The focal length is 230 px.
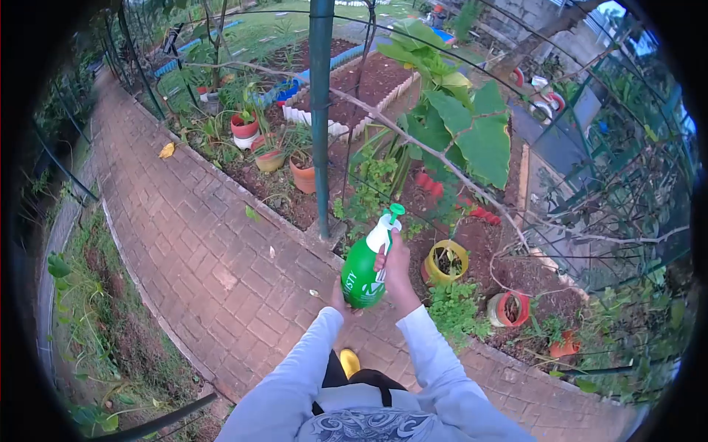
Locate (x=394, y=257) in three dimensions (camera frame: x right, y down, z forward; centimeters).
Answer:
(6.1, 5.7, 41.9)

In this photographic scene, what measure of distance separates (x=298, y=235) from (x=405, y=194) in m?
0.853

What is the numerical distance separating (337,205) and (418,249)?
838mm

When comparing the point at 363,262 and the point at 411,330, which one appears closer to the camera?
the point at 411,330

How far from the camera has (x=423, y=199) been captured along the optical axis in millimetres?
1695

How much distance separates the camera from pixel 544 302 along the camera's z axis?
4.651ft

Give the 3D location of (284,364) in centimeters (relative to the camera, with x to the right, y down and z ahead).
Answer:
(-14.2, 25.3, 34.2)

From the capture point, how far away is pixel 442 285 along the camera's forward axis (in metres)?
1.066

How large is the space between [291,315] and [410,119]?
1.166 m

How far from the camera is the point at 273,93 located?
6.001 ft

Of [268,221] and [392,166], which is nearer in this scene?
[392,166]

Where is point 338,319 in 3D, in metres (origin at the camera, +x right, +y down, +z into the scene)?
(-0.053, 0.205, 0.474)

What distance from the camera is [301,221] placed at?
1466 mm

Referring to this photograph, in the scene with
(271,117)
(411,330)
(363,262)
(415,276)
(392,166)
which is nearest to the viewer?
(411,330)

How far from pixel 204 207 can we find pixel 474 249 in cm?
201.4

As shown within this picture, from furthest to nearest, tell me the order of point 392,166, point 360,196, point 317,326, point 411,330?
point 360,196 > point 392,166 > point 317,326 > point 411,330

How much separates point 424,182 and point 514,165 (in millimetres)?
1232

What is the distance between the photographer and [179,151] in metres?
1.580

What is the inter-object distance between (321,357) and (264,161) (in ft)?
4.971

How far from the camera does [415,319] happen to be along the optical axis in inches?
14.61

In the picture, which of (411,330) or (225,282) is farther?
(225,282)

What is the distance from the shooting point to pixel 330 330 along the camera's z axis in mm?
440

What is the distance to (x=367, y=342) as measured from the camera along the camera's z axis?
1212 mm
